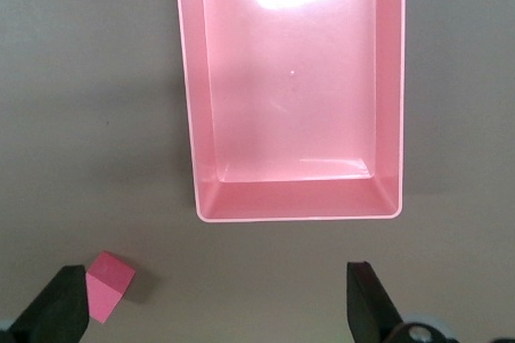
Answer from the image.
Compute the distance along the gripper's forward axis from the finger tips to the shallow pink plastic bin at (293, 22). Roughly is fine. Tell me briefly. Answer: 0.42 m along the approach axis.
Could you tell me the side and height adjustment to line the gripper up with the shallow pink plastic bin? Roughly is fine. Answer in a sentence. Answer: Adjust 0.08 m to the right and 0.12 m up.
